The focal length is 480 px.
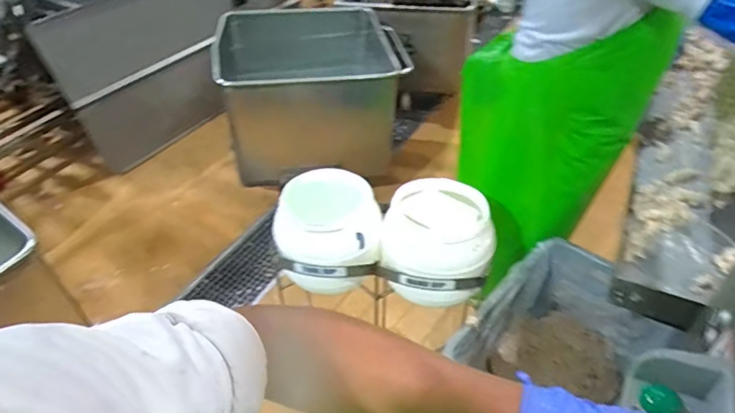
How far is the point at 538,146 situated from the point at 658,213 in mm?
325

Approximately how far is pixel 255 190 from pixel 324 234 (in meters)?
1.359

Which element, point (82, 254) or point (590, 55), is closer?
point (590, 55)

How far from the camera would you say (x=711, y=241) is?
1101 millimetres

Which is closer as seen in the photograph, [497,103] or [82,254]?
[497,103]

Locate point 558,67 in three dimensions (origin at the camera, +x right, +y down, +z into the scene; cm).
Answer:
(43.5, -31.7, 108.6)

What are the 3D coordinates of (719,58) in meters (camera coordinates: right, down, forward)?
(1.295, -0.543, 1.751)

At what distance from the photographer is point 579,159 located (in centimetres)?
123.9

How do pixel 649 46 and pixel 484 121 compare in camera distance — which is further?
pixel 484 121

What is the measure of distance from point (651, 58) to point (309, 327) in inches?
39.91

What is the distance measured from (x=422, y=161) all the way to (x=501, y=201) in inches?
47.11

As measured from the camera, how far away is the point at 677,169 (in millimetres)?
1272

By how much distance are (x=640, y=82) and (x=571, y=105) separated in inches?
5.84

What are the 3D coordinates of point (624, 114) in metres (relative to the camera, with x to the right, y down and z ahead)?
(0.610, -0.219, 1.130)

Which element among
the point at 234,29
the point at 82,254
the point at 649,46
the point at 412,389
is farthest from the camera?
the point at 234,29

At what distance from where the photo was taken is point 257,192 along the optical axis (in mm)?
2400

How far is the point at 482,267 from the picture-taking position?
44.00 inches

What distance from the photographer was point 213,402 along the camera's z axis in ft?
0.876

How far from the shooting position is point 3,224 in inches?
56.20

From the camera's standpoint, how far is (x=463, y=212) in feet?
3.779

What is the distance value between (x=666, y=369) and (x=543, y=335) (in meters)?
0.757

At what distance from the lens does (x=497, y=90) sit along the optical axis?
49.97 inches

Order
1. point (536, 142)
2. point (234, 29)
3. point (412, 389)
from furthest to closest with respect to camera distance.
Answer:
point (234, 29)
point (536, 142)
point (412, 389)
